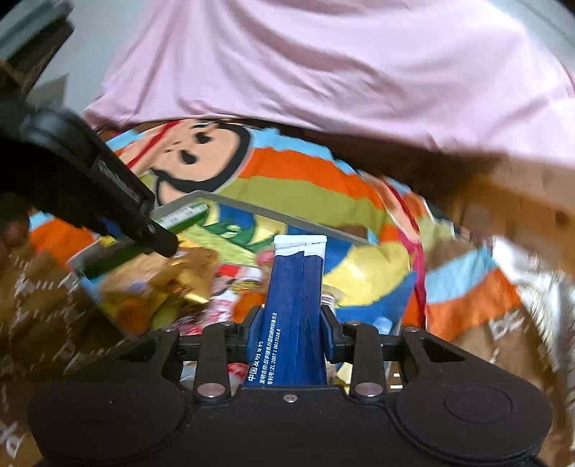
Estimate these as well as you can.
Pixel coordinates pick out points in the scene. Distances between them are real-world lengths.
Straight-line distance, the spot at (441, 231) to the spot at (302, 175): 25.7cm.
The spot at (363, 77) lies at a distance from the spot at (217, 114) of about 34.2cm.
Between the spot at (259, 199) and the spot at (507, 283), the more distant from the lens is the spot at (259, 199).
